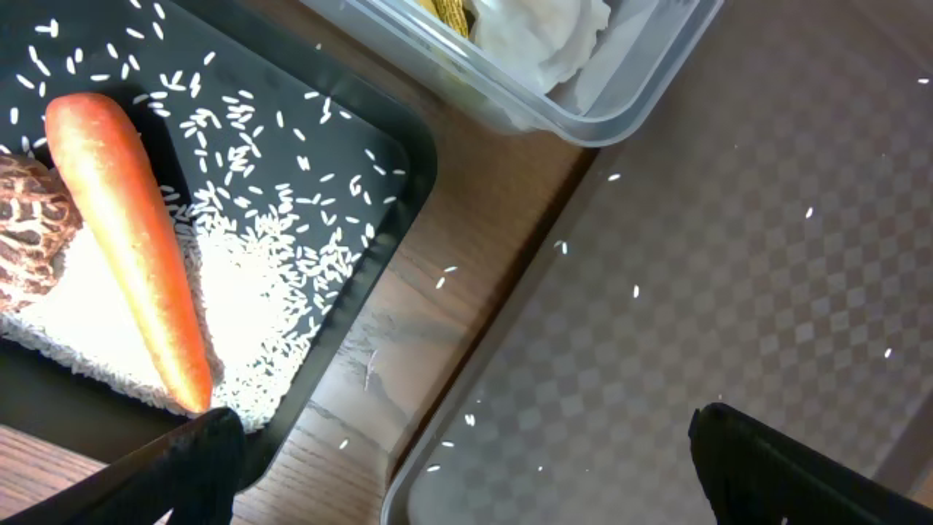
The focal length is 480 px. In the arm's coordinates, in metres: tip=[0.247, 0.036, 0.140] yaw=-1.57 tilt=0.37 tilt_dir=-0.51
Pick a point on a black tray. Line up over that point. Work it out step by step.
Black tray: at (394, 161)
Where the gripper would land: (413, 290)
Gap right in the image ≈ -0.008 m
Gap up in the image ≈ 0.064 m
Image right, in the arm's axes = (cos(yaw), sin(yaw)) = (cos(-1.57), sin(-1.57)) = (0.001, -1.000)
Image up, in the arm's axes = (-sin(yaw), cos(yaw)) = (1.000, 0.001)
Move = gap right * image right + gap up * image up = -0.008 * (0.001, -1.000) + 0.064 * (1.000, 0.001) = (0.064, 0.008) m
Target = tip + move = (0.247, 0.036) + (0.064, 0.008) = (0.311, 0.044) m
Length of the move = sqrt(0.064^2 + 0.008^2) = 0.064 m
Lined up already (within 0.02 m)? 0.064 >= 0.02, so no
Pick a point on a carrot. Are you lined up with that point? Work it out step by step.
Carrot: at (131, 232)
Where the gripper would land: (413, 290)
Gap right in the image ≈ -0.116 m
Gap up in the image ≈ 0.032 m
Image right, in the arm's axes = (cos(yaw), sin(yaw)) = (cos(-1.57), sin(-1.57)) = (0.001, -1.000)
Image up, in the arm's axes = (-sin(yaw), cos(yaw)) = (1.000, 0.001)
Move = gap right * image right + gap up * image up = -0.116 * (0.001, -1.000) + 0.032 * (1.000, 0.001) = (0.032, 0.116) m
Target = tip + move = (0.247, 0.036) + (0.032, 0.116) = (0.279, 0.152) m
Length of the move = sqrt(0.032^2 + 0.116^2) = 0.120 m
Lined up (within 0.02 m)? 0.120 >= 0.02, so no
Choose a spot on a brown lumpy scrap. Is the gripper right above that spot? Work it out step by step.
Brown lumpy scrap: at (26, 219)
Where the gripper would land: (413, 290)
Gap right in the image ≈ -0.153 m
Gap up in the image ≈ 0.037 m
Image right, in the arm's axes = (cos(yaw), sin(yaw)) = (cos(-1.57), sin(-1.57)) = (0.001, -1.000)
Image up, in the arm's axes = (-sin(yaw), cos(yaw)) = (1.000, 0.001)
Move = gap right * image right + gap up * image up = -0.153 * (0.001, -1.000) + 0.037 * (1.000, 0.001) = (0.037, 0.153) m
Target = tip + move = (0.247, 0.036) + (0.037, 0.153) = (0.284, 0.189) m
Length of the move = sqrt(0.037^2 + 0.153^2) = 0.157 m
Lined up (within 0.02 m)? 0.157 >= 0.02, so no
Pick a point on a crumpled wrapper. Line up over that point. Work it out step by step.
Crumpled wrapper: at (540, 35)
Where the gripper would land: (413, 290)
Gap right in the image ≈ 0.059 m
Gap up in the image ≈ 0.122 m
Image right, in the arm's axes = (cos(yaw), sin(yaw)) = (cos(-1.57), sin(-1.57)) = (0.001, -1.000)
Image up, in the arm's axes = (-sin(yaw), cos(yaw)) = (1.000, 0.001)
Move = gap right * image right + gap up * image up = 0.059 * (0.001, -1.000) + 0.122 * (1.000, 0.001) = (0.122, -0.059) m
Target = tip + move = (0.247, 0.036) + (0.122, -0.059) = (0.369, -0.023) m
Length of the move = sqrt(0.122^2 + (-0.059)^2) = 0.136 m
Lined up already (within 0.02 m)? 0.136 >= 0.02, so no
